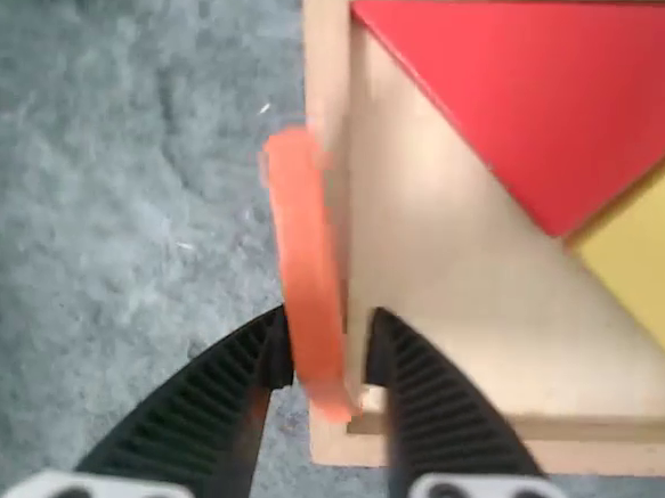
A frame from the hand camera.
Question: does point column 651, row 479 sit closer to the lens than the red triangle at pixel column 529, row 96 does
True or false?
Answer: false

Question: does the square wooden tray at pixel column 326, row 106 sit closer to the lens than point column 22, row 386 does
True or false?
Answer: true

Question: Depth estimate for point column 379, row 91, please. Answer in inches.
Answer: about 4.6 inches

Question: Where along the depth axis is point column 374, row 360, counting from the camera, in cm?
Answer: about 11.3 centimetres

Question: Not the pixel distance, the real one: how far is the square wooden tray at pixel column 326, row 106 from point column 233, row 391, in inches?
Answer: about 2.5 inches

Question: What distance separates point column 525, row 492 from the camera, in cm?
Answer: about 7.5 centimetres

